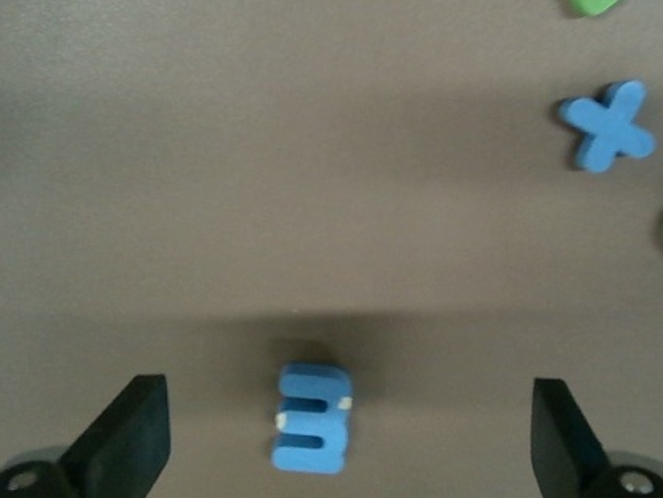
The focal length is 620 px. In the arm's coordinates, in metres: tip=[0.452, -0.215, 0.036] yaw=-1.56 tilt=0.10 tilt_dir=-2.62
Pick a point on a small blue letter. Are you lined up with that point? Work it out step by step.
Small blue letter: at (315, 418)
Going straight down, the gripper lands at: (351, 342)
Offset right in the picture ~ -0.012 m
Offset up in the picture ~ -0.024 m
Picture right, in the arm's axes = (cos(yaw), sin(yaw)) = (cos(-1.56), sin(-1.56)) = (0.011, -1.000)
Picture up, in the arm's axes = (-sin(yaw), cos(yaw)) = (1.000, 0.011)
Move = offset right * picture right + offset up * picture up = -0.012 * (0.011, -1.000) + (-0.024) * (1.000, 0.011) = (-0.024, 0.012) m
New position = tip + move = (0.452, -0.215) + (-0.024, 0.012) = (0.428, -0.203) m
Length of the move = sqrt((-0.024)**2 + 0.012**2) = 0.027 m
Lined up (within 0.02 m)? 0.027 >= 0.02, so no
